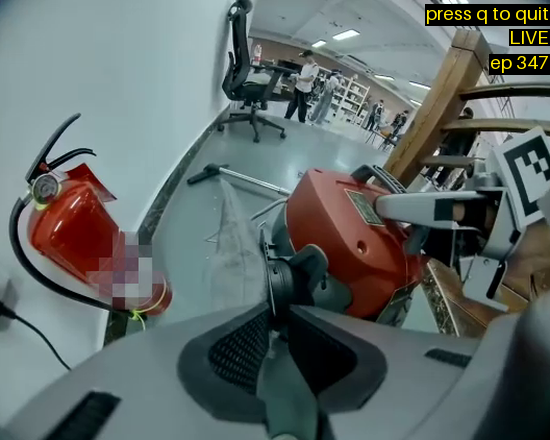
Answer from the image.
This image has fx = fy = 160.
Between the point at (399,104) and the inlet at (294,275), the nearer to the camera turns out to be the inlet at (294,275).
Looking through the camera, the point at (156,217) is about 54 centimeters away.
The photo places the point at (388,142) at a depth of 355 centimeters.
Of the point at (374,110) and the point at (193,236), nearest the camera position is the point at (193,236).
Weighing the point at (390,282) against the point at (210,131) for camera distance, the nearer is the point at (390,282).
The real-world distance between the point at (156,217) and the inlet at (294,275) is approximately 64 centimeters.
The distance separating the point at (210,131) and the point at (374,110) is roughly 515 centimeters.
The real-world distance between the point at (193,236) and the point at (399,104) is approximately 616 centimeters.
